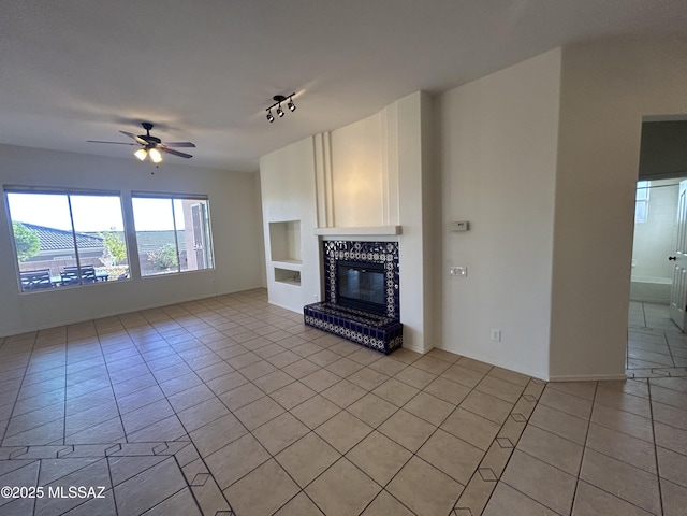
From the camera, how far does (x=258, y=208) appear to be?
24.3ft

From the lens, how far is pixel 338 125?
4.04 meters

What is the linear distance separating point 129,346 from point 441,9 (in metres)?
5.14

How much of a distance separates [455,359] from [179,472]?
2.71m

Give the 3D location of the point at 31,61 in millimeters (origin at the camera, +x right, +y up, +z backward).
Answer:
(-2529, 1589, -2271)

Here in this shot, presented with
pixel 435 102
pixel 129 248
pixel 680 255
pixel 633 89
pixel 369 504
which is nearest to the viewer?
pixel 369 504

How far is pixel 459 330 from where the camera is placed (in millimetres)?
3262

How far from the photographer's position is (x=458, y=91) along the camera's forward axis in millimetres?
3016

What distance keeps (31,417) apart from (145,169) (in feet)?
15.4

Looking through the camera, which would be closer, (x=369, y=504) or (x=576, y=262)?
(x=369, y=504)

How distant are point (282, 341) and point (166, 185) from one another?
4458 millimetres

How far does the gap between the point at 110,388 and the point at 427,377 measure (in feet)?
10.7

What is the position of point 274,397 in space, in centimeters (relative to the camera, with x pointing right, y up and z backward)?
(-65, -130, -262)

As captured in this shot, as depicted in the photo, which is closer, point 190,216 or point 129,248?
point 129,248

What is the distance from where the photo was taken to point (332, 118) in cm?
378

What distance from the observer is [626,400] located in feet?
7.70

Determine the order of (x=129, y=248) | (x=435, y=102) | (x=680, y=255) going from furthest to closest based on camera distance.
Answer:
(x=129, y=248), (x=680, y=255), (x=435, y=102)

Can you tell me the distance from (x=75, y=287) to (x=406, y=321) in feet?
19.0

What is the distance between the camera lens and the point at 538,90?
254cm

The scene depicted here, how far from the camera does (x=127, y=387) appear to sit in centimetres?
290

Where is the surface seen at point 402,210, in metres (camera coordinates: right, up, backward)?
(0.70, 0.57, -3.36)

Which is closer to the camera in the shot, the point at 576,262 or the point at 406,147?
the point at 576,262

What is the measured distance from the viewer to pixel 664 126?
140 inches
